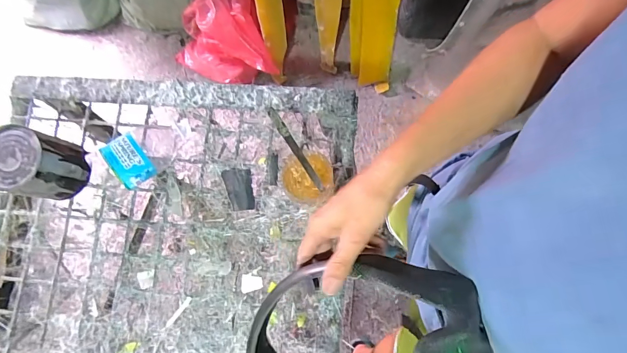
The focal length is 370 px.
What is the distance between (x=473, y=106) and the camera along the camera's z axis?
0.361 meters

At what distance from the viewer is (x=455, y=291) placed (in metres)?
0.340

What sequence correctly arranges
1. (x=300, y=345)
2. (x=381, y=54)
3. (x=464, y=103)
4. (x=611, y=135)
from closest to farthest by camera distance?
(x=611, y=135) < (x=464, y=103) < (x=300, y=345) < (x=381, y=54)

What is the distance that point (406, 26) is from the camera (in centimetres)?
143.7

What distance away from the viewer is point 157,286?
597 mm

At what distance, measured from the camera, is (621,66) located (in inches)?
8.60

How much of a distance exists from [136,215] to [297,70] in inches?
44.30

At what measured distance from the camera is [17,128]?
535 millimetres

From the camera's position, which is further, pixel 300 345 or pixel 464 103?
pixel 300 345

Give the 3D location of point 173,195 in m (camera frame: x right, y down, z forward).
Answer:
(-0.231, 0.032, 0.615)

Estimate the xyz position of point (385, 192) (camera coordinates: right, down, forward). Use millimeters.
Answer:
(68, 15, 348)

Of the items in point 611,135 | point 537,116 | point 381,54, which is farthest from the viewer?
point 381,54

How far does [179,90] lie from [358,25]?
932 mm

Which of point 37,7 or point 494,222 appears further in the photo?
point 37,7

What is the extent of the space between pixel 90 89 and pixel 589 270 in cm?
72.9

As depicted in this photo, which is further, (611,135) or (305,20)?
(305,20)

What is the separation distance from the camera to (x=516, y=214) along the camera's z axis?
0.975 ft

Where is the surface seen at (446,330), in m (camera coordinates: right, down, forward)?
(0.114, 0.133, 0.320)

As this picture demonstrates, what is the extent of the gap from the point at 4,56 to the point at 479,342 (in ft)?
6.567

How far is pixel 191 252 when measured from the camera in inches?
23.65

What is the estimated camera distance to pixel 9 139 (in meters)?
0.531

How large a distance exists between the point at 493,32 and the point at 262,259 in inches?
39.57

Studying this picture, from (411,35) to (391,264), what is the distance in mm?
1310
